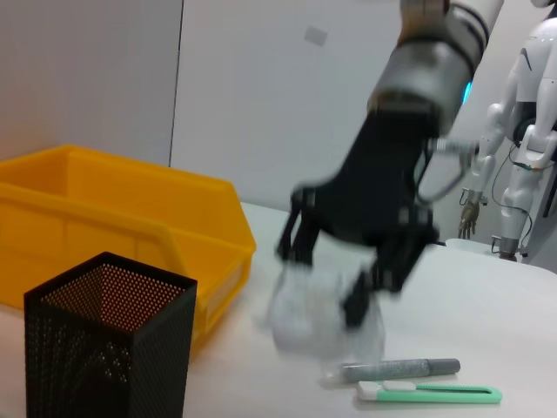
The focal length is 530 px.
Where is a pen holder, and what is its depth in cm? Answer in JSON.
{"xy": [109, 348], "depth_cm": 28.1}
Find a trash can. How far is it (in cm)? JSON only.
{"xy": [104, 219], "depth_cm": 40.3}
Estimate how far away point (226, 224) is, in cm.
51.9
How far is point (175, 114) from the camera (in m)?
0.81
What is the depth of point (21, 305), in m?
0.46
